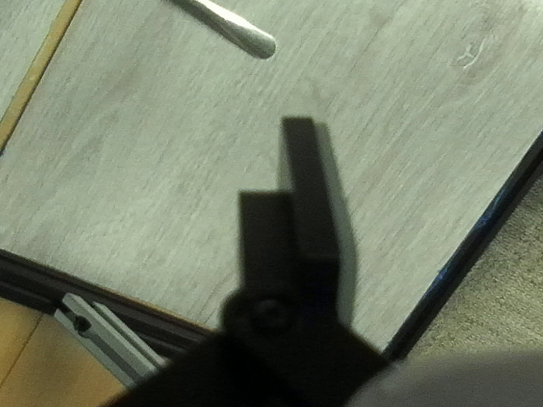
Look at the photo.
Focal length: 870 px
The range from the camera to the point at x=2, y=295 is 52.6 cm.
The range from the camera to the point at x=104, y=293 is 55.7 cm.
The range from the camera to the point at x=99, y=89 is 49.4 cm.
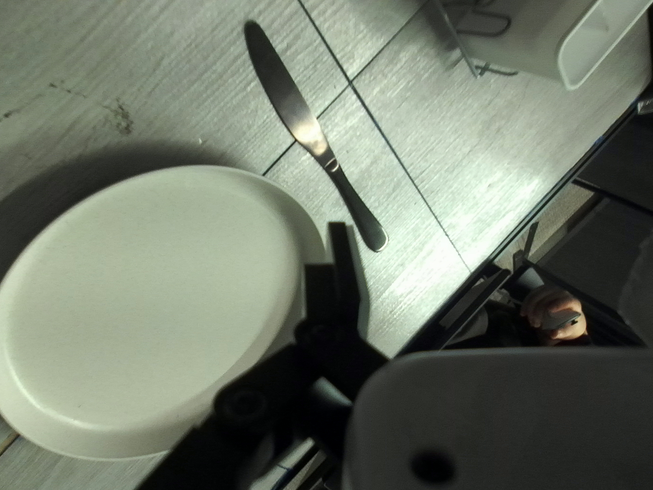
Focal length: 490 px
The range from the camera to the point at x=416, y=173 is 45.8 cm.
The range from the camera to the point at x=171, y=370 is 39.3 cm.
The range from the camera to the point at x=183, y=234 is 34.3 cm.
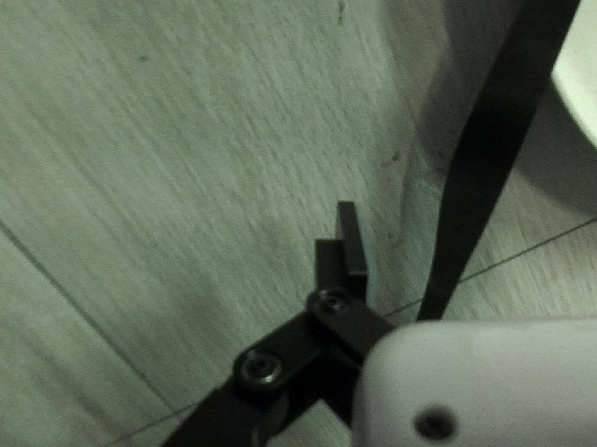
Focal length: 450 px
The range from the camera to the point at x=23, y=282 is 20.0 cm.
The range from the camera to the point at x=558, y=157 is 18.4 cm.
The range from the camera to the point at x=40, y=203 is 18.5 cm.
